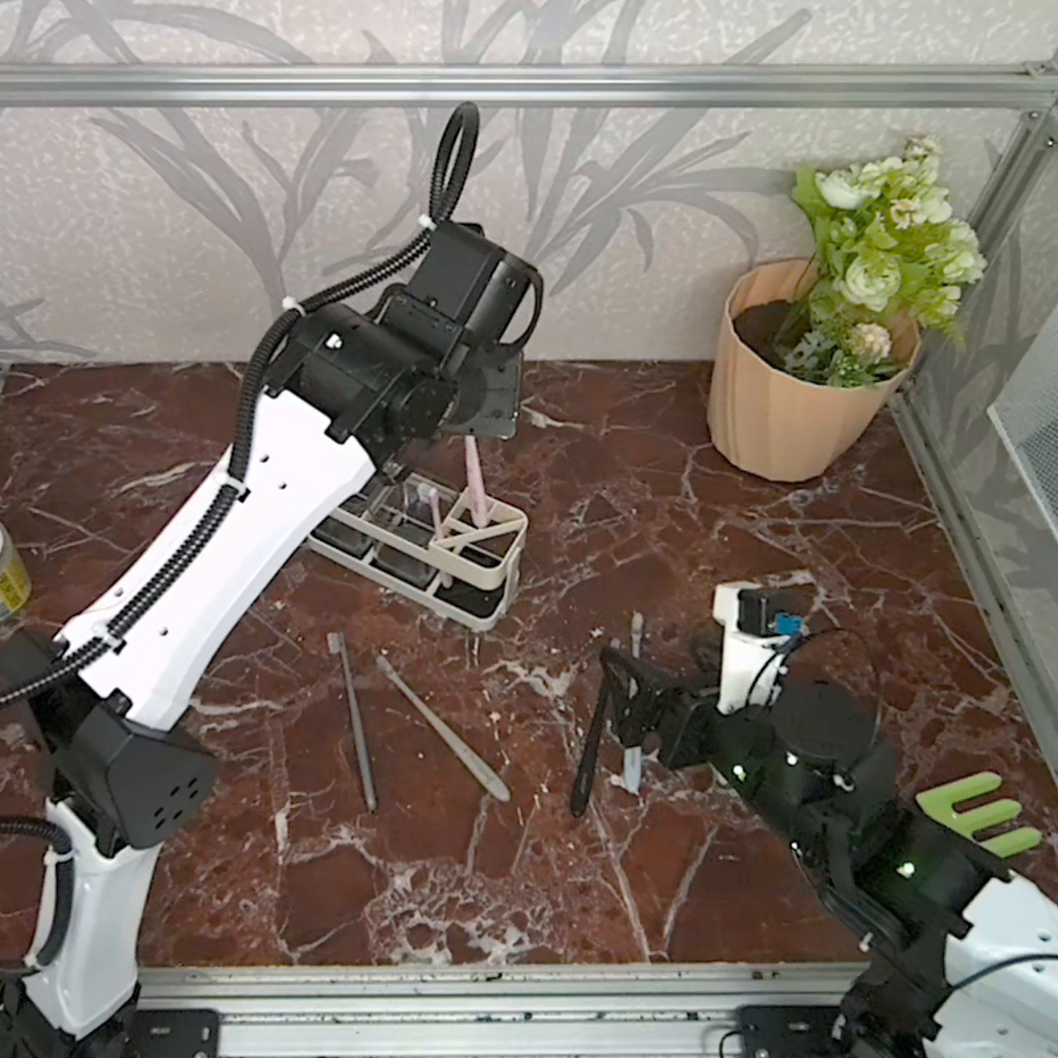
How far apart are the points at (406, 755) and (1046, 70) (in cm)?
90.8
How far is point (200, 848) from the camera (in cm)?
85.9
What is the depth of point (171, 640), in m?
0.480
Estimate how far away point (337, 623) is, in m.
1.006
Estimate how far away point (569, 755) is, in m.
0.911
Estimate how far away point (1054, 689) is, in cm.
100.5
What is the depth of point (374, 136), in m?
1.029
